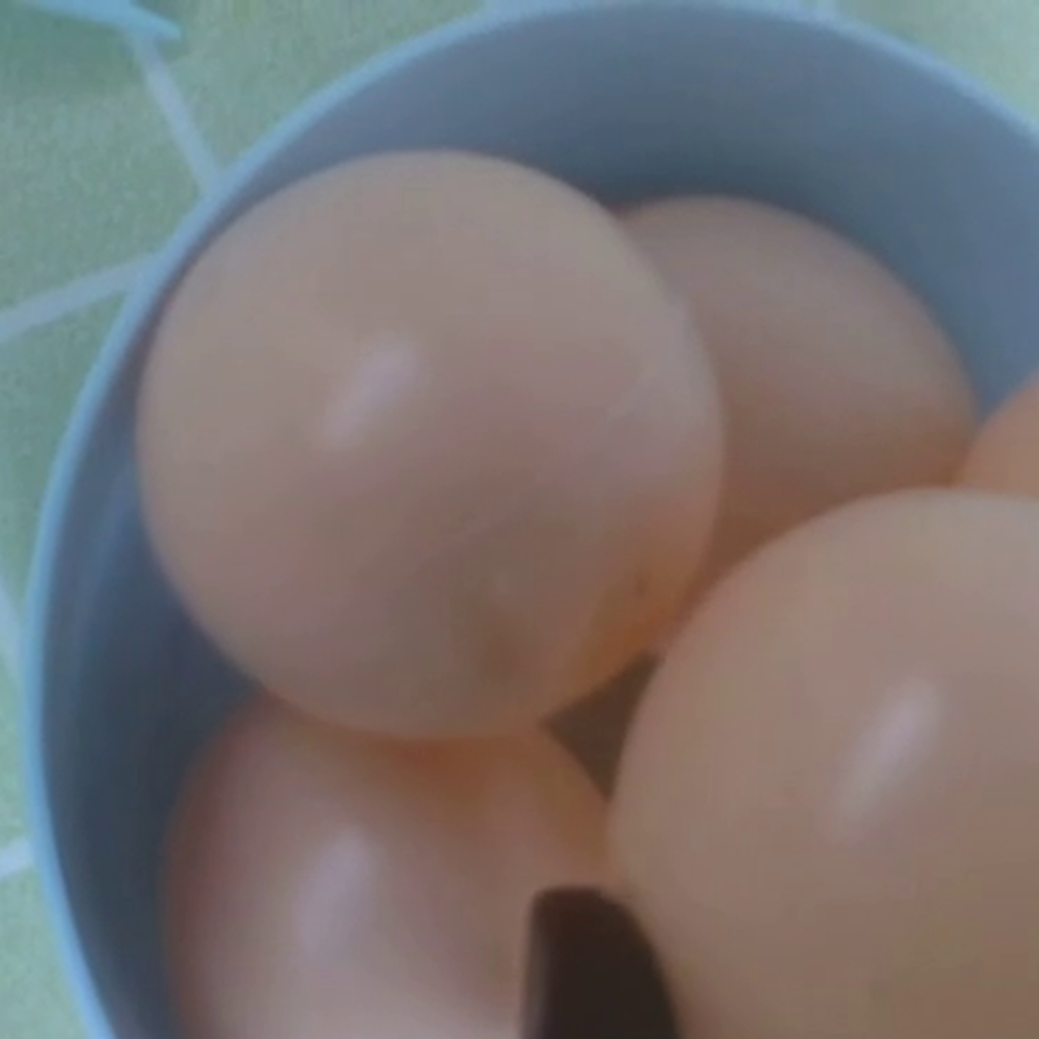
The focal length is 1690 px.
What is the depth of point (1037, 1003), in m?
0.096
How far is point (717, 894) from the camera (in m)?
0.105
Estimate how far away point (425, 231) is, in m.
0.117
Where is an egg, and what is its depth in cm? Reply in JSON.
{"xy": [431, 414], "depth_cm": 11.4}
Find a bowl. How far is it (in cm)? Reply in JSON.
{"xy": [818, 119], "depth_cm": 15.4}
